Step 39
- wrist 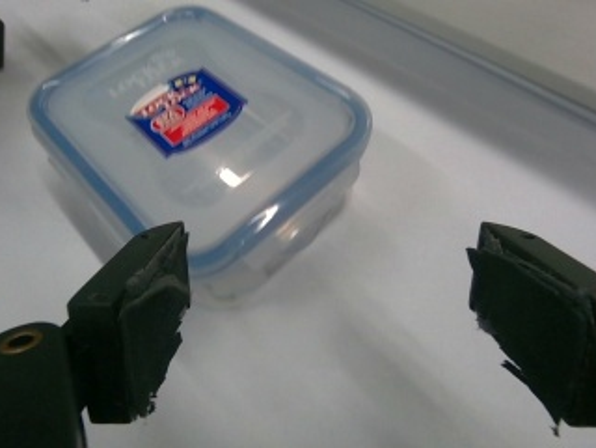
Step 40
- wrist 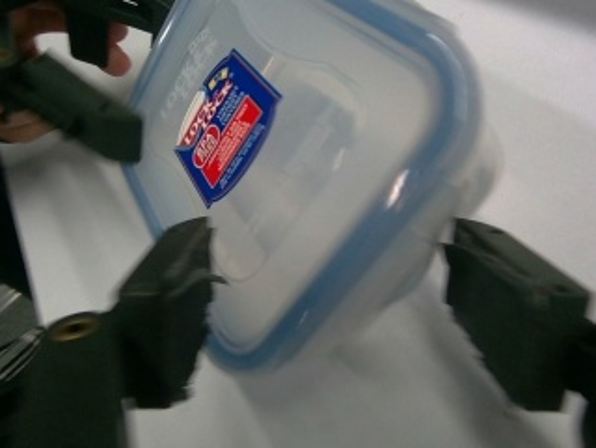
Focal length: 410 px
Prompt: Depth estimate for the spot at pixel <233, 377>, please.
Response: 146 millimeters

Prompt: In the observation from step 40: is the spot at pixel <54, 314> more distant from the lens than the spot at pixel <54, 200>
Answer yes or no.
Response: no

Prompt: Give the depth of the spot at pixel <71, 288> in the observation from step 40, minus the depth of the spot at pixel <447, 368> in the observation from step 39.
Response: 50 millimeters

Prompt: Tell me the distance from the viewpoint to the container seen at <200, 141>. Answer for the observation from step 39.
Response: 140 millimeters

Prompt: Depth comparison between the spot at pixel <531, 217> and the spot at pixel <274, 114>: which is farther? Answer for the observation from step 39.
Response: the spot at pixel <531, 217>

